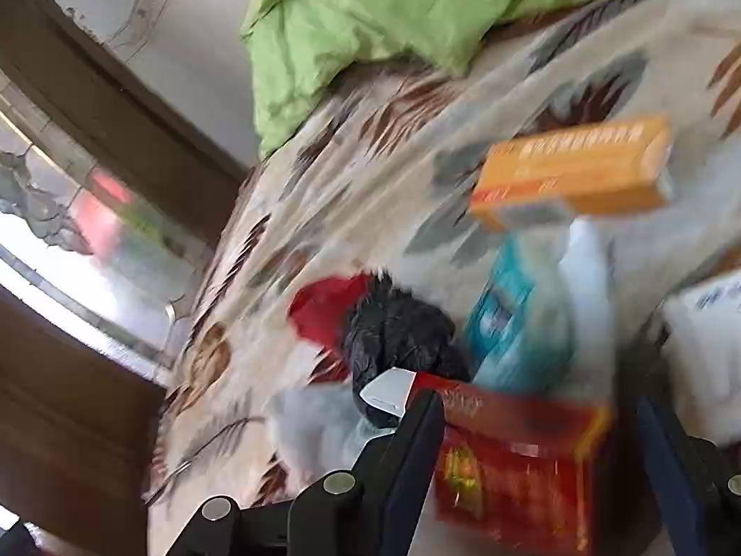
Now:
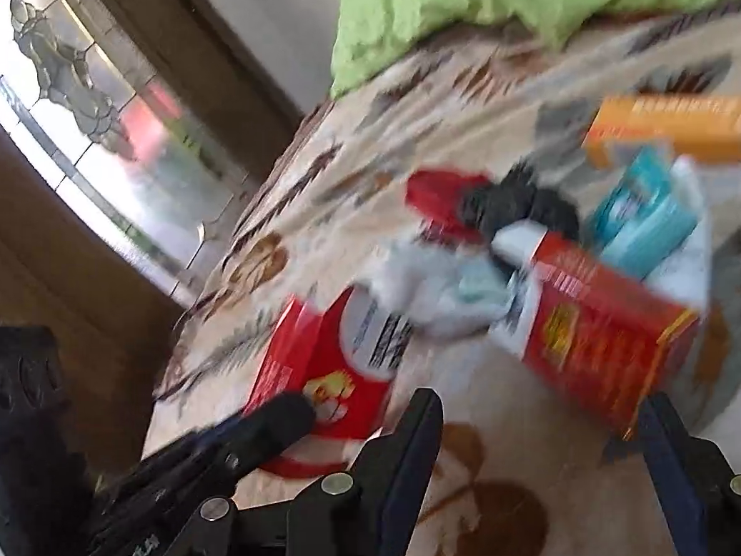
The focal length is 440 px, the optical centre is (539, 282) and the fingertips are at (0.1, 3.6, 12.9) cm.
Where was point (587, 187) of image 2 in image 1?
[480, 261]
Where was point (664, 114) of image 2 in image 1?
[556, 158]
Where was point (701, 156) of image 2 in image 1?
[604, 209]
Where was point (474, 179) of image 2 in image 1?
[356, 283]
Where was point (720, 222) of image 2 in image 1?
[633, 299]
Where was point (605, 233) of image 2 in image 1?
[476, 355]
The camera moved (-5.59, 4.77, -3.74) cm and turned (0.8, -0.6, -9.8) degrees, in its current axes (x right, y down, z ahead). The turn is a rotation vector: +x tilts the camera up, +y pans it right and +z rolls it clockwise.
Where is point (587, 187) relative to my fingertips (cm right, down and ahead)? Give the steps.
Match in image 1: (480, 261)
Lens distortion: small
Without the rotation = (480, 261) rotated by (-0.8, 0.6, 9.8) degrees = (489, 258)
Shift in x = 489 − 587 = -98 px
Pixels from centre = 489 − 539 = -50 px
Depth = (focal length × move right − pixels from centre × move ahead) / shift = (440 × (-5.59) − (-50) × (-3.74)) / (-98) = (-2459.6 − 187) / (-98) = -2646.6 / (-98) = 27.0 cm
Right of the camera ≈ 3.1 cm
Down from the camera ≈ -5.9 cm
Offset = (right, down, depth) − fingertips = (3.1, -5.9, 27.0) − (0.1, 3.6, 12.9) = (3.0, -9.5, 14.1) cm
Between the fingers? no
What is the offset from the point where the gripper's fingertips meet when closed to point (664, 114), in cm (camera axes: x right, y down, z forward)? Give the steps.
Match in image 1: (556, 158)
Lens distortion: too large to triangulate
Depth by eye ≈ 24.4 cm
Right of the camera ≈ 7.6 cm
Down from the camera ≈ -10.1 cm
Offset = (right, down, depth) − fingertips = (7.6, -10.1, 24.4) − (0.1, 3.6, 12.9) = (7.5, -13.7, 11.5) cm
Between the fingers? no
